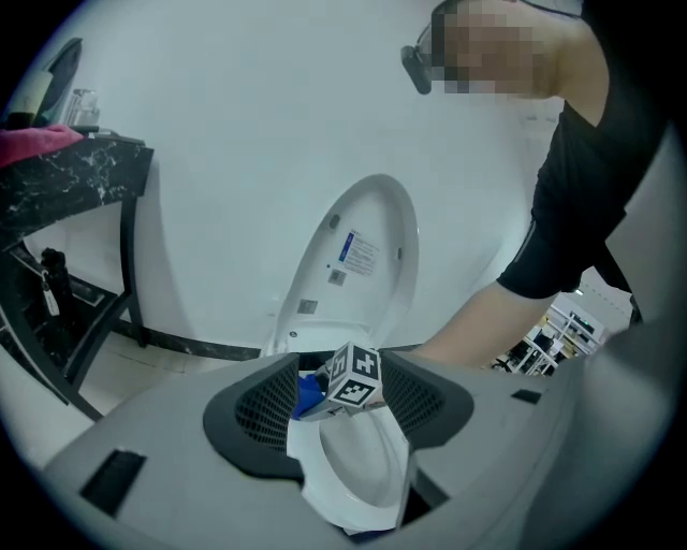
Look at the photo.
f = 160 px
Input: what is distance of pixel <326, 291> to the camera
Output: It's about 17.6 inches away.
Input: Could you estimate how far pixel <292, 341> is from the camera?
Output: I'd say 16.4 inches.
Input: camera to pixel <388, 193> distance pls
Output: Approximately 17.1 inches.
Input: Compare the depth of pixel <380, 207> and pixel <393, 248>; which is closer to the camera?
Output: Pixel <380, 207> is closer.
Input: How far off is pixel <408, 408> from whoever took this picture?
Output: Around 3.2 inches.
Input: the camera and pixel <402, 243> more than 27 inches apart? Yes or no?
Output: No.
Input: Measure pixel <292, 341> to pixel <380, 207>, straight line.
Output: It's about 17.7 inches.
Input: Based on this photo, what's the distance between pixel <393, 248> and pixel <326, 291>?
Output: About 10.1 inches, straight-line.
